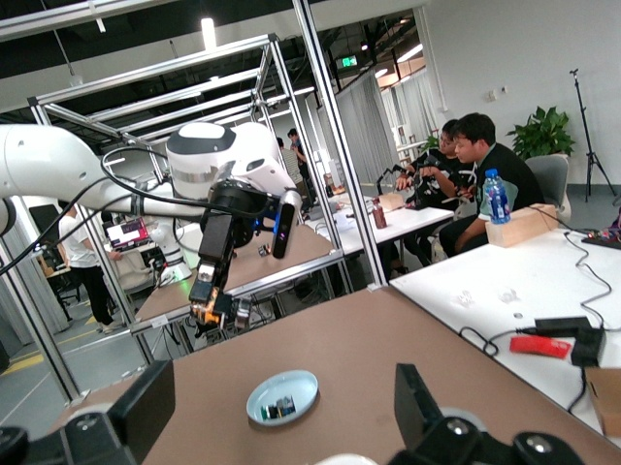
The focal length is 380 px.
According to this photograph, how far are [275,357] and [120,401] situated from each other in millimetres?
1085

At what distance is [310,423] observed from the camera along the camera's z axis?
82.4 centimetres

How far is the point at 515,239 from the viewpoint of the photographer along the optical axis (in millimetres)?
1436

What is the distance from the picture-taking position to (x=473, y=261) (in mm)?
1413

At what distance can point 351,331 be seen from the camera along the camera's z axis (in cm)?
117.4

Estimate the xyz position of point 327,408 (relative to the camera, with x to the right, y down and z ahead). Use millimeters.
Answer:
(34, 400, 858)

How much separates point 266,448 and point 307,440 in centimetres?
9.0

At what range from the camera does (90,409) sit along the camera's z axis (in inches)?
45.13

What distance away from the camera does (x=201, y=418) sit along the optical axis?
957 millimetres

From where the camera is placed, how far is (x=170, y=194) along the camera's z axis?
0.612 meters

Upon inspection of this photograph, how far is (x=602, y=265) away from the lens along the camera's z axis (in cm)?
110.5

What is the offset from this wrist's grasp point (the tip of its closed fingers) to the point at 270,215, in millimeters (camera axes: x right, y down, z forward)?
(-54, -88, 409)

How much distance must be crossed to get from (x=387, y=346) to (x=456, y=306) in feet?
0.861

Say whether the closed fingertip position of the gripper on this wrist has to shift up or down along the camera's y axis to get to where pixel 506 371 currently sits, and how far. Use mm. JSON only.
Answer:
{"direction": "down", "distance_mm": 238}

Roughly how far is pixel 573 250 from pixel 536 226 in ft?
0.680

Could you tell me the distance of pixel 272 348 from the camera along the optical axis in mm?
1220

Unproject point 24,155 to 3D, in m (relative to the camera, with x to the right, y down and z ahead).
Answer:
(-0.390, -0.107, 0.504)

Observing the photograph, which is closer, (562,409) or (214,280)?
(214,280)

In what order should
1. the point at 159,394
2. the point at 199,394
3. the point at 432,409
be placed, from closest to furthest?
the point at 432,409, the point at 159,394, the point at 199,394

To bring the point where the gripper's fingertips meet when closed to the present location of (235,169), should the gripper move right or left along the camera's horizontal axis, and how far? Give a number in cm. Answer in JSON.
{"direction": "left", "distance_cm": 10.6}

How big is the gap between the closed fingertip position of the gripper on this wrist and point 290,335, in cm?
114.0

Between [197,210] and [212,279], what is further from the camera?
[197,210]

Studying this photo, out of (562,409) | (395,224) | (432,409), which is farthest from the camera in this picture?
(395,224)

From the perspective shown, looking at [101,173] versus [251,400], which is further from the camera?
[251,400]

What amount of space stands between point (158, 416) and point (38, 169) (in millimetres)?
519

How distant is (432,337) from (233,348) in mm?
676

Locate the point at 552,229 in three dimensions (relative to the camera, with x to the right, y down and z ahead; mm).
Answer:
(944, -20, 1466)
